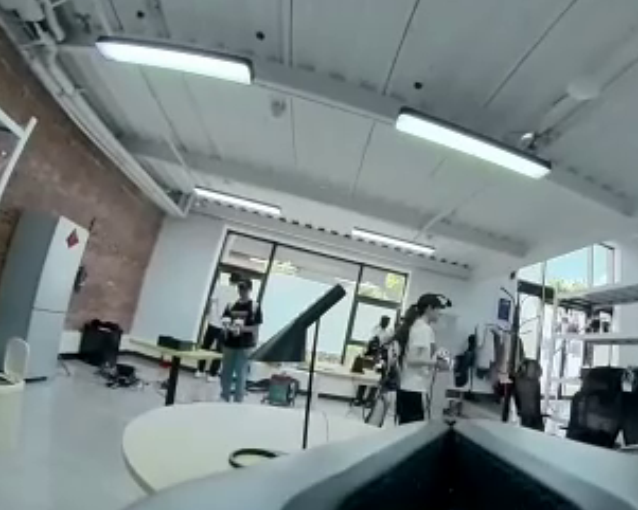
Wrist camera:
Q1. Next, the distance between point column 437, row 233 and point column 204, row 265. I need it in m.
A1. approximately 3.54 meters

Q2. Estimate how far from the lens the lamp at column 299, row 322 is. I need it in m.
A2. approximately 0.82 meters

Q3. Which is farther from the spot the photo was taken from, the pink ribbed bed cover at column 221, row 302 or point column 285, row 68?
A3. not in frame

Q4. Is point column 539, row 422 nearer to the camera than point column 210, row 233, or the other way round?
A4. point column 539, row 422

